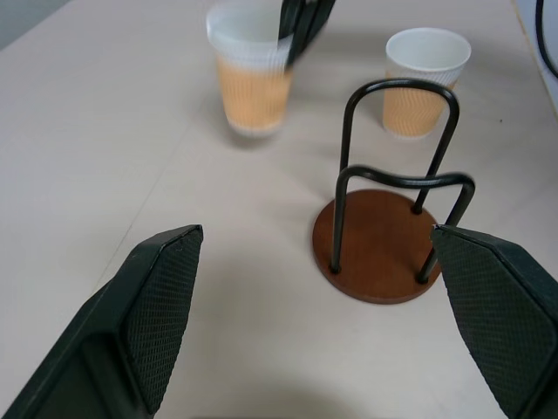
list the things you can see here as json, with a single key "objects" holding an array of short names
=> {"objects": ["cup at the top left", "cup at the top right", "holder with a round brown base and black frame", "black gripper fingers", "dark prongs by the left cup", "black cable", "pale tabletop"]}
What distance is the holder at (378, 253) from the camera at?
=> ~10.7 inches.
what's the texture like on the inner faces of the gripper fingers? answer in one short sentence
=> they're covered in a fine, mesh-like texture.
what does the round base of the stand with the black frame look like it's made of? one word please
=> wood
How far off is the spot at pixel (139, 227) from whoever took this picture?
=> ~12.6 inches.
